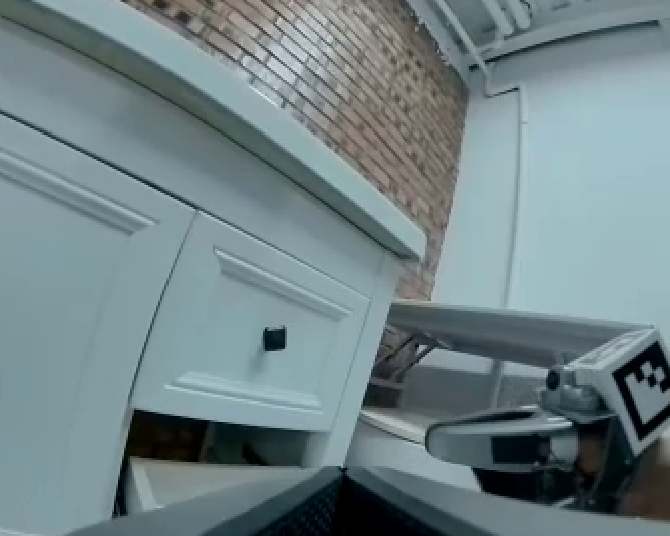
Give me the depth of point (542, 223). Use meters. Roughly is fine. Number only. 1.19
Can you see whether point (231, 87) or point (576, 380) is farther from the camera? point (231, 87)
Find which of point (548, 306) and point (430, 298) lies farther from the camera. point (430, 298)
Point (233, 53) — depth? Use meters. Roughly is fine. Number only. 0.81
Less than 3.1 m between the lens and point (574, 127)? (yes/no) yes
